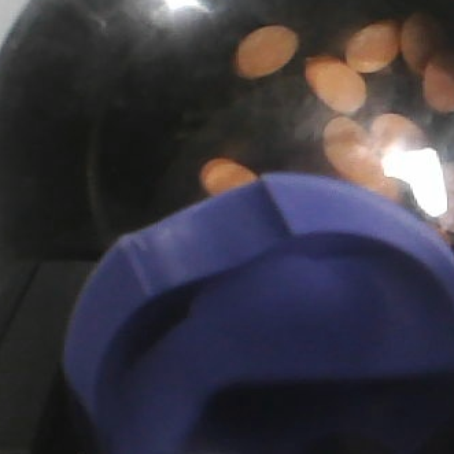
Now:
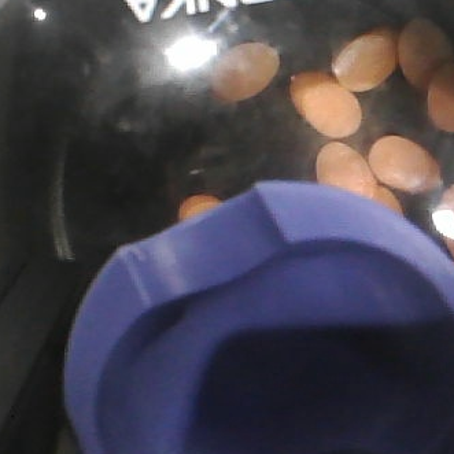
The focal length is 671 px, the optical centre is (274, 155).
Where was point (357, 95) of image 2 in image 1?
[363, 76]
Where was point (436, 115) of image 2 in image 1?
[431, 97]
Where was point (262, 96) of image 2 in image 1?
[279, 74]
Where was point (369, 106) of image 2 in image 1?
[373, 86]
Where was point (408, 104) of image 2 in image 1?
[407, 87]
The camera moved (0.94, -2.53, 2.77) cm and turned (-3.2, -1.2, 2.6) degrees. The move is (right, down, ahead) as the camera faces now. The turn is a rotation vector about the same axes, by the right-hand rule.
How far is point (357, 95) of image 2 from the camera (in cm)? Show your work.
Match in image 1: (363, 76)
Lens distortion: small
Without the rotation = (363, 76) rotated by (3.2, 1.2, -2.6) degrees = (374, 33)
Disparity in y = 33 - 95 = -62 px
Pixels from centre = 33 - 155 = -122 px
Depth = (focal length * move down - pixels from centre * move ahead) / disparity = (671 * (-2.53) - (-122) * 2.77) / (-62) = (-1697.63 - (-337.94)) / (-62) = -1359.69 / (-62) = 21.9 cm
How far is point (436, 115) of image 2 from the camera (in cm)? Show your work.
Match in image 1: (431, 97)
Lens distortion: small
Without the rotation = (431, 97) rotated by (3.2, 1.2, -2.6) degrees = (443, 51)
Disparity in y = 51 - 115 = -64 px
Pixels from centre = 51 - 155 = -104 px
Depth = (focal length * move down - pixels from centre * move ahead) / disparity = (671 * (-2.53) - (-104) * 2.77) / (-64) = (-1697.63 - (-288.08)) / (-64) = -1409.55 / (-64) = 22.0 cm
